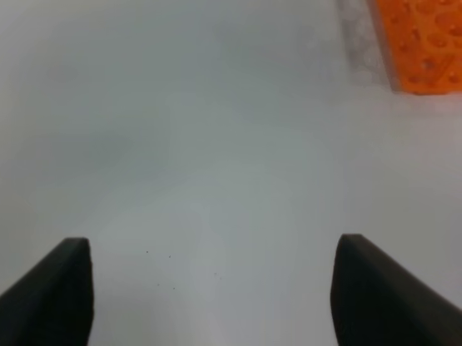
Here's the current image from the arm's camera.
How far do you have to raise or lower the gripper, in its own frame, to point straight at the test tube rack @ (420, 21)?
1.6 cm up.
Please say whether the test tube rack @ (420, 21) lies to the right of the robot's hand.
a. Yes b. No
a
What is the forward (approach-axis) distance from the jaw tips to the test tube rack @ (420, 21)?
a. 117.1 cm b. 13.6 cm c. 27.9 cm d. 57.2 cm
c
